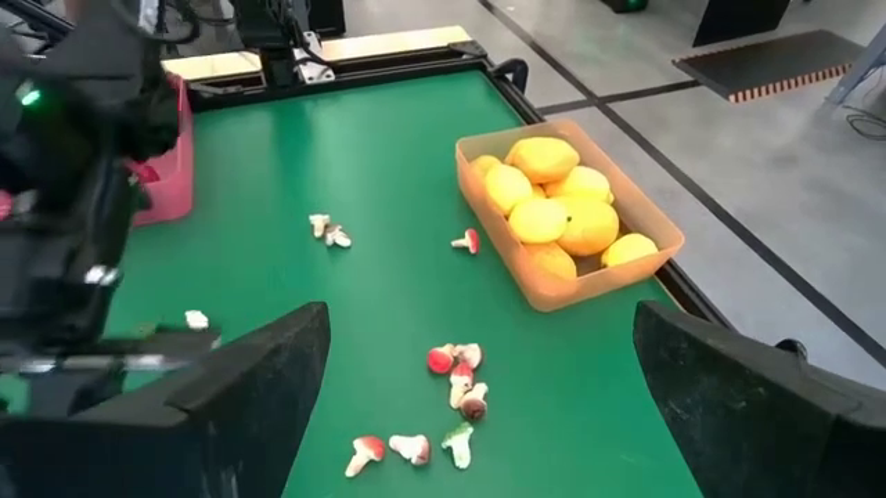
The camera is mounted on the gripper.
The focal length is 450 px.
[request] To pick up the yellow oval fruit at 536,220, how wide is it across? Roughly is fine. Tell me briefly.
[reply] The real width of the yellow oval fruit at 536,220 is roughly 62mm.
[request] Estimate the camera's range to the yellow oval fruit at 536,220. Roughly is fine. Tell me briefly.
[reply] The range from the camera to the yellow oval fruit at 536,220 is 484mm.
